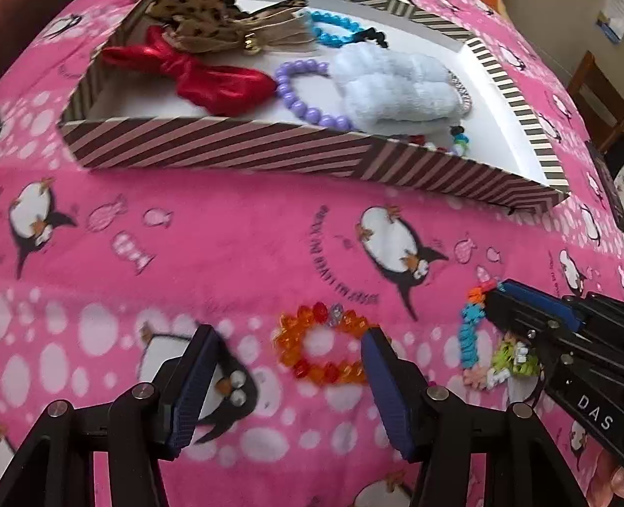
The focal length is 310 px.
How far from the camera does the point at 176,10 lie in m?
0.123

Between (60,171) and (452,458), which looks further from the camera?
(60,171)

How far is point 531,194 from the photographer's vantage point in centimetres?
17.0

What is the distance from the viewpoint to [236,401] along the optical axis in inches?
4.32

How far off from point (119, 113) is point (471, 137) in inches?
9.81

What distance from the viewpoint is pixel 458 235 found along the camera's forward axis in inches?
6.63

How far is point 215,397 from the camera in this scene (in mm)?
108

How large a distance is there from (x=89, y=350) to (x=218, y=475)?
0.247 feet

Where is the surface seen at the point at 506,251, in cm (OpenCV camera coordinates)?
(13.2, -0.2, 17.7)

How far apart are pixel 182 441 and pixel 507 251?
207mm

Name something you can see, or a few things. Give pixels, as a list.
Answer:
- orange bead bracelet (318, 348)

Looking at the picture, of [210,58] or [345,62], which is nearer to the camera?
[345,62]

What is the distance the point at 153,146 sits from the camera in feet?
0.390

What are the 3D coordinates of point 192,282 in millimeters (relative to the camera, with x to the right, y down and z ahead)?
(-51, 12, 122)

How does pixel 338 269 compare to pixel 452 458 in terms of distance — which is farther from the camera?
pixel 338 269

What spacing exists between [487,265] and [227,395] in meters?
0.161

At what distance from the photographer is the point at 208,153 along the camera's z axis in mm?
129

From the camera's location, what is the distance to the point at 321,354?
0.124 metres
